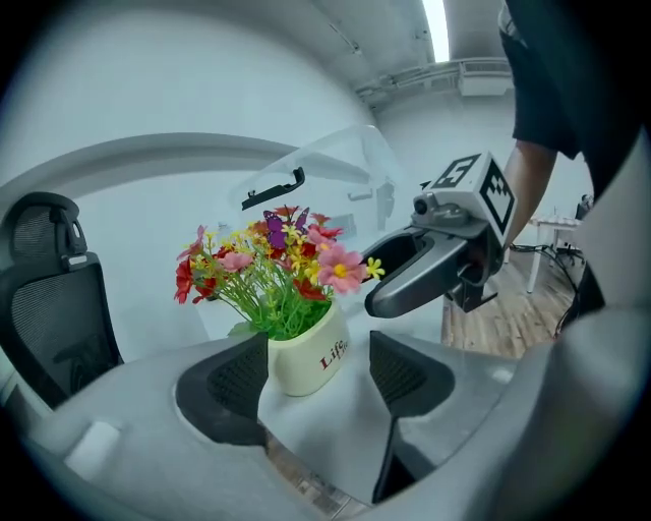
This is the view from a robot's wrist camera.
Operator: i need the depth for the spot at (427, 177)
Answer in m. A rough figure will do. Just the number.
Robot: 2.4
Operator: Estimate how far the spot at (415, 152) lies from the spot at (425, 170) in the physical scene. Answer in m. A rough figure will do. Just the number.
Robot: 0.4
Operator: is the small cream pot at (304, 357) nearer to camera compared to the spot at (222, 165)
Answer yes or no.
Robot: yes
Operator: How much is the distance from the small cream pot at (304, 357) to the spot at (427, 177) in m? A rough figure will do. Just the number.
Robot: 3.5
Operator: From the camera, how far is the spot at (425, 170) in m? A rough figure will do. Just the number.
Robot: 2.4
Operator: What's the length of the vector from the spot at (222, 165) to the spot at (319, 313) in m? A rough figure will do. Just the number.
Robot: 1.1
